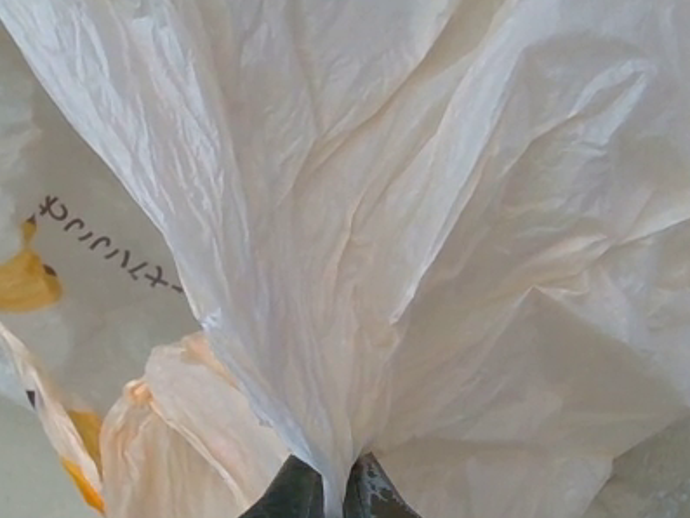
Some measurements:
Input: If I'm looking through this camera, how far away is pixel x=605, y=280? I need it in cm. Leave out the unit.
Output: 17.9
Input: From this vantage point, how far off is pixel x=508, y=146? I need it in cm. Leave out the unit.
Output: 16.3
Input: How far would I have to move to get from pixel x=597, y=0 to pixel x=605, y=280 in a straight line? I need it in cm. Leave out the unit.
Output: 6.2
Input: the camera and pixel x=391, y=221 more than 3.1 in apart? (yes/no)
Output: Yes.
